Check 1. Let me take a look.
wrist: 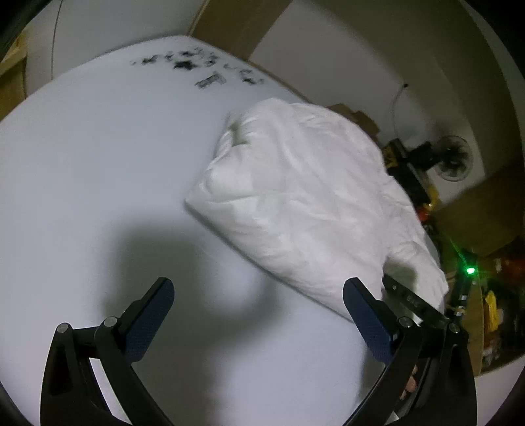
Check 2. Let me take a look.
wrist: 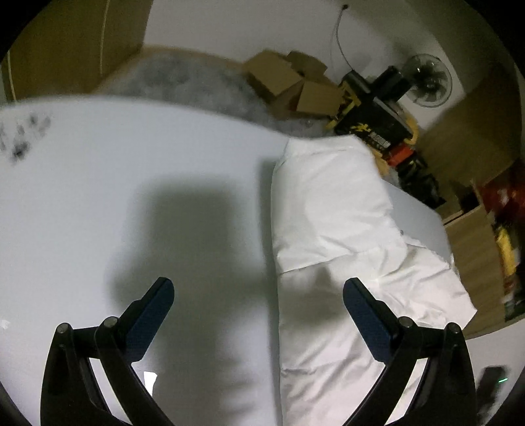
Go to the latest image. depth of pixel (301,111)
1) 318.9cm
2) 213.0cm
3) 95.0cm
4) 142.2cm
3
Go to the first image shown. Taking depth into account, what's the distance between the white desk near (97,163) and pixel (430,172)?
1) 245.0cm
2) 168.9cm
1
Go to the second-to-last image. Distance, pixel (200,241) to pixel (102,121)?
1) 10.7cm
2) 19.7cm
2
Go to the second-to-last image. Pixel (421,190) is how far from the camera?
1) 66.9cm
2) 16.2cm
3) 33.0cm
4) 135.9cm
4
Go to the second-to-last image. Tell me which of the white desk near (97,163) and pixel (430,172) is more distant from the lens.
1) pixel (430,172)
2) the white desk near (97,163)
1
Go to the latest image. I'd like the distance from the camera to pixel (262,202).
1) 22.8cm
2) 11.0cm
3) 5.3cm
1
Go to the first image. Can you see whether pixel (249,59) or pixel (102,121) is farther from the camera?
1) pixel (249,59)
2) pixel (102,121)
1
